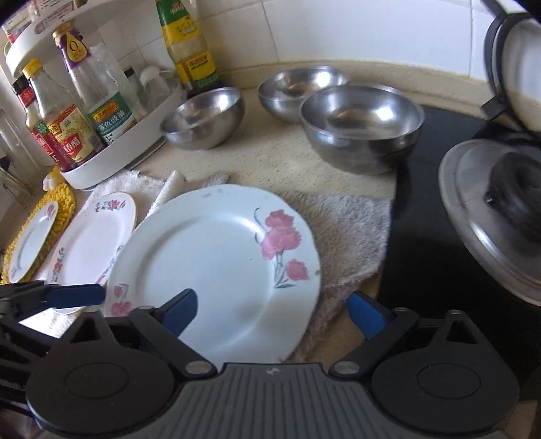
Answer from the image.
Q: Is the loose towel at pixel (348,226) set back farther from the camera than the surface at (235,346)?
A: Yes.
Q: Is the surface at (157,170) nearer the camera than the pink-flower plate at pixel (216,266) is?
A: No.
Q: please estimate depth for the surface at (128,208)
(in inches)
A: 10.2 in.
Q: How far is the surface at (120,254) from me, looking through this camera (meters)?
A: 0.205 m.
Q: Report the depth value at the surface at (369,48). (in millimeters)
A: 293 mm.
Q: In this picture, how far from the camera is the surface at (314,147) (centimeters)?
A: 20.7 cm.
